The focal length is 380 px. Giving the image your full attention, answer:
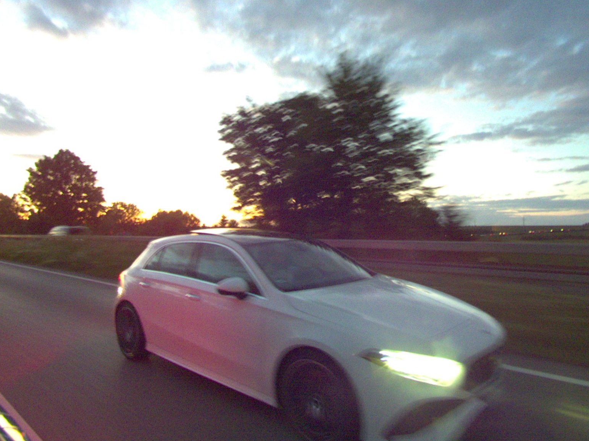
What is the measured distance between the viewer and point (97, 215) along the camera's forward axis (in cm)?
5801

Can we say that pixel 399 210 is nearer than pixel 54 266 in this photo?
No

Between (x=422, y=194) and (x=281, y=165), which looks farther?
(x=281, y=165)

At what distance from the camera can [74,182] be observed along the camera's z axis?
57054 mm

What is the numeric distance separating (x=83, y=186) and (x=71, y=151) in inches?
209

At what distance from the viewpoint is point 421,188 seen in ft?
71.6

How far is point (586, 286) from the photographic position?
603cm

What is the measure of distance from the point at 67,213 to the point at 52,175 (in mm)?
5566

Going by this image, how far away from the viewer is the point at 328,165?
21390 mm

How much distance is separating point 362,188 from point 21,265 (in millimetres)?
16307

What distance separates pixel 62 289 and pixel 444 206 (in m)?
18.0

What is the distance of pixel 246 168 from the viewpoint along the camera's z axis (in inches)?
1020

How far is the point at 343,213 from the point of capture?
2377cm

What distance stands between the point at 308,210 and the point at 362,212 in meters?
5.63

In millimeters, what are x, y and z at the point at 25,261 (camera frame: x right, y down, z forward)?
(-12162, 1812, 17275)

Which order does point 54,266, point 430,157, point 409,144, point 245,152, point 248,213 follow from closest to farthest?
point 54,266 → point 409,144 → point 430,157 → point 245,152 → point 248,213

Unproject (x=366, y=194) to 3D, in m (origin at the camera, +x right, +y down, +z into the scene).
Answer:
(3.88, -1.34, 20.35)

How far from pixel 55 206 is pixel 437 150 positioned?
2061 inches

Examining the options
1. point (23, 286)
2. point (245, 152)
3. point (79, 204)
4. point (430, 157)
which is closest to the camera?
point (23, 286)

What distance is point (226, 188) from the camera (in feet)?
95.4

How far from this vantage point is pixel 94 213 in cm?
5614

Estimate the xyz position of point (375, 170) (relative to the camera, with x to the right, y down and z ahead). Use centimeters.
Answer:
(426, -252, 1994)

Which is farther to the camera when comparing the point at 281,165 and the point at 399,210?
the point at 281,165
